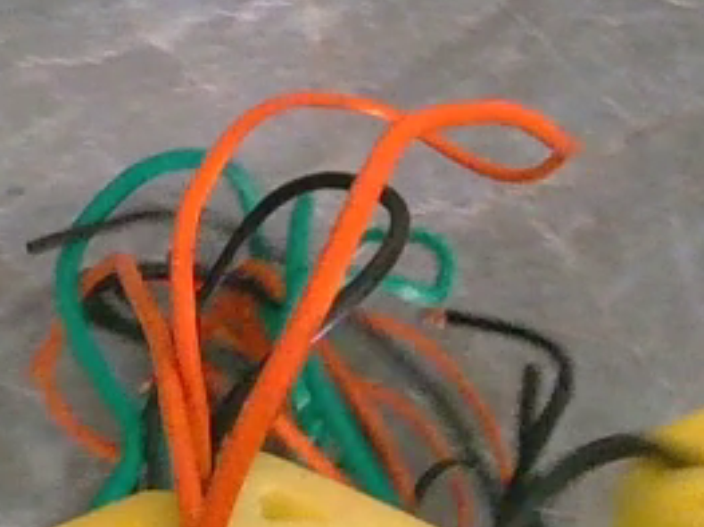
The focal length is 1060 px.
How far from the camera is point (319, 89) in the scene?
192 millimetres

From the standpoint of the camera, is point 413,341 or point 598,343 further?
point 598,343

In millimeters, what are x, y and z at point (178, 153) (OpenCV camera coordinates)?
(-29, -18, 175)

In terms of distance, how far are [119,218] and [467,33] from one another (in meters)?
0.08

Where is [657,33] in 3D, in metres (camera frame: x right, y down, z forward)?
(0.065, -0.050, 0.233)

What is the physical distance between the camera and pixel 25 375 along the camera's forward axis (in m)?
0.16

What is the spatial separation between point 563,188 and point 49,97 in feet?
0.34

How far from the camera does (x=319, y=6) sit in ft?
0.63

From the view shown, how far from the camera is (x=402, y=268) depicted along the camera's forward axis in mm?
198

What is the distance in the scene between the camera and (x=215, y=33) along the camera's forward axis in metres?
0.18

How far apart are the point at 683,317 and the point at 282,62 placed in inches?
3.94

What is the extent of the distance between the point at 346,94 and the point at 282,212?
26 millimetres

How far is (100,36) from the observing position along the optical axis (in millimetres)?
172

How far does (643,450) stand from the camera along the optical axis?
0.14 meters

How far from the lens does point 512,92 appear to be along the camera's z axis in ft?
0.70

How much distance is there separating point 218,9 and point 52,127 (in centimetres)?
3.8

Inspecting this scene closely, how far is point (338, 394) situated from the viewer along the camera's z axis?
19.0 centimetres

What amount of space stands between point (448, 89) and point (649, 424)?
0.08 meters

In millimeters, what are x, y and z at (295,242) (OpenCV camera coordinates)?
(-10, -4, 177)
